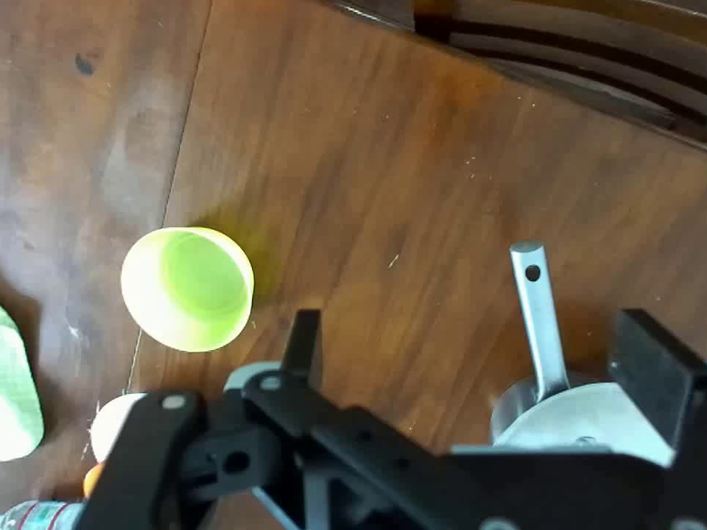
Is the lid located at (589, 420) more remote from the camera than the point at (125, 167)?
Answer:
no
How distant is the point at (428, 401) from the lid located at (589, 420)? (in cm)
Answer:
roughly 16.2 cm
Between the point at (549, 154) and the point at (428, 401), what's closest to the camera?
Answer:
the point at (549, 154)
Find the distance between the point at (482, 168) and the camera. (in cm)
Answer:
roughly 45.9 cm
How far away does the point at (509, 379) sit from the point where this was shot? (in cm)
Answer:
roughly 52.2 cm
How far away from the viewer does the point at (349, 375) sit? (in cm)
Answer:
roughly 54.3 cm
